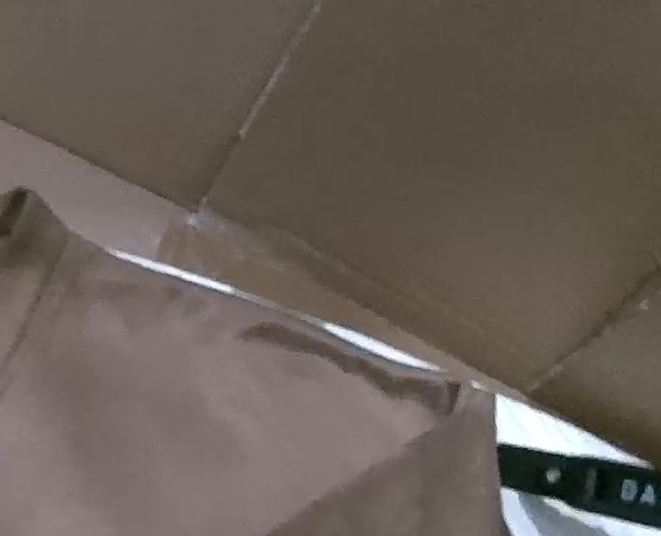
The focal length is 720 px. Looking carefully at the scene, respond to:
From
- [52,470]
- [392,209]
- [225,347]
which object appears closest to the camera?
[52,470]

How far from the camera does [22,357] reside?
0.664 feet

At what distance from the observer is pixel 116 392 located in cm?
21.5

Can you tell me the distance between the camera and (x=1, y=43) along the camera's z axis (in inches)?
11.69

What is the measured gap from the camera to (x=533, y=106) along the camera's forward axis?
11.73 inches

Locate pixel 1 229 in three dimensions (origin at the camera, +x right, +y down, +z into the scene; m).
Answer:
(-0.111, -0.017, 0.228)

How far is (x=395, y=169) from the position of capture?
32.9cm

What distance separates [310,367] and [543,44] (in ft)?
0.54

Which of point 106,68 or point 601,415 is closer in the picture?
point 106,68

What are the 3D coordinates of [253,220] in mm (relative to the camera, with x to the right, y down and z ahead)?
(-37, -24, 352)

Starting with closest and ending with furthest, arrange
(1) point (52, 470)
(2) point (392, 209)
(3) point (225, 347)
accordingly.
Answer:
(1) point (52, 470)
(3) point (225, 347)
(2) point (392, 209)

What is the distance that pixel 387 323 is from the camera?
0.37m

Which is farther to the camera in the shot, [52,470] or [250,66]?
[250,66]

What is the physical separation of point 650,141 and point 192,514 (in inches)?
9.83

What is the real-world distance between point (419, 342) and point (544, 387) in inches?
3.29

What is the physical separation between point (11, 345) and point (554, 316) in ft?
0.89

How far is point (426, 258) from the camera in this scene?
0.36 m

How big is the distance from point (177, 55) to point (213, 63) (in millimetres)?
16

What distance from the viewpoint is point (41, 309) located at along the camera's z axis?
0.22 m

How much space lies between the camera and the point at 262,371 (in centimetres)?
26.0

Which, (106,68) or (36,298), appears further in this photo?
(106,68)

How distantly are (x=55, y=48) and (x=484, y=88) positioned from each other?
188 millimetres

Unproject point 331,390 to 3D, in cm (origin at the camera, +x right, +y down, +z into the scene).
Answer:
(0.1, 4.8, 27.8)
